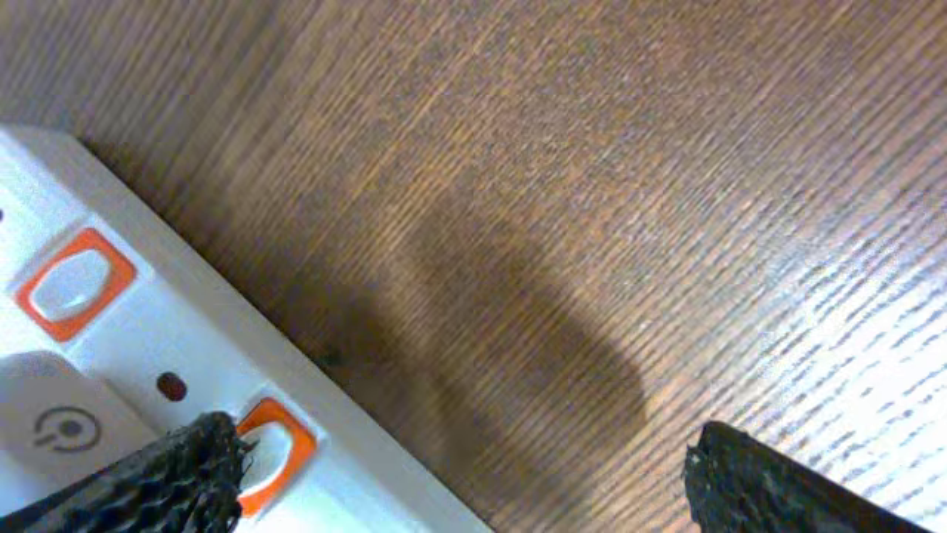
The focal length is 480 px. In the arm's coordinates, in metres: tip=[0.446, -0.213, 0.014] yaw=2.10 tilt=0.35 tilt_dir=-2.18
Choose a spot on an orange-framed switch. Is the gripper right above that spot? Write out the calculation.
Orange-framed switch: pixel (283, 436)
Going straight down, the gripper lands at: (482, 400)
Gap right in the picture ≈ -0.039 m
Gap up in the picture ≈ -0.001 m
Picture right, in the arm's axes = (cos(yaw), sin(yaw)) = (cos(2.10), sin(2.10)) = (-0.505, 0.863)
Picture up, in the arm's axes = (-sin(yaw), cos(yaw)) = (-0.863, -0.505)
Move = gap right * picture right + gap up * picture up = -0.039 * (-0.505, 0.863) + (-0.001) * (-0.863, -0.505) = (0.021, -0.033) m
Target = tip + move = (0.446, -0.213) + (0.021, -0.033) = (0.467, -0.246) m
Length of the move = sqrt(0.021^2 + (-0.033)^2) = 0.039 m
Lined up (within 0.02 m)? 0.039 >= 0.02, so no
